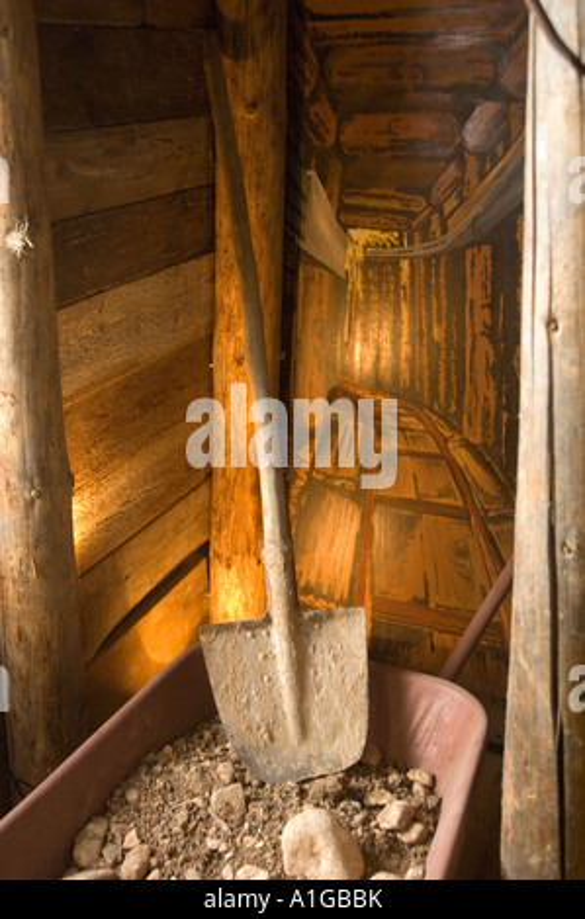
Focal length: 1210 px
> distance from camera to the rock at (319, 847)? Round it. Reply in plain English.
Approximately 193 cm.
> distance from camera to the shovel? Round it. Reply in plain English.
Approximately 222 cm.
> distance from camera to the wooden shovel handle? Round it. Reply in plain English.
Approximately 230 cm.
